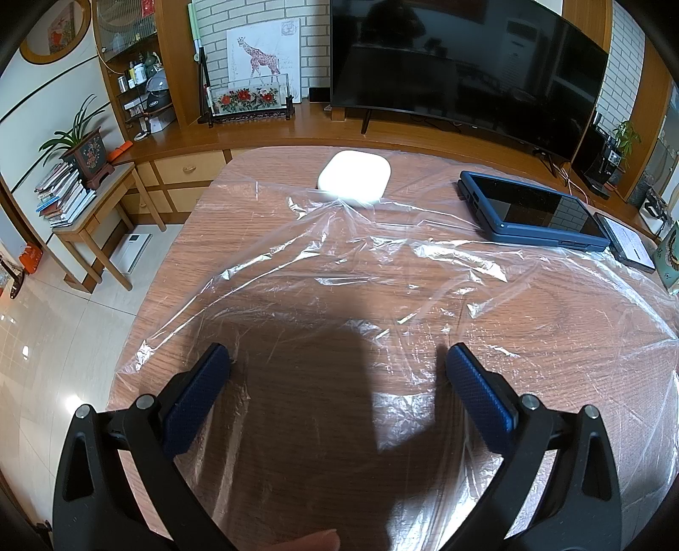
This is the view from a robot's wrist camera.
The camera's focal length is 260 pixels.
> Please determine how far apart the blue tablet near x=531, y=212 and the wood-grain table near x=272, y=204 are. Say it as you would aloud.
nineteen centimetres
> Grasp planning: width of the white case near x=354, y=177? Say it as you would aloud.
four centimetres
> How far is the white case near x=354, y=177 from me, looking through this camera? Say it as you would aloud.
sixteen centimetres
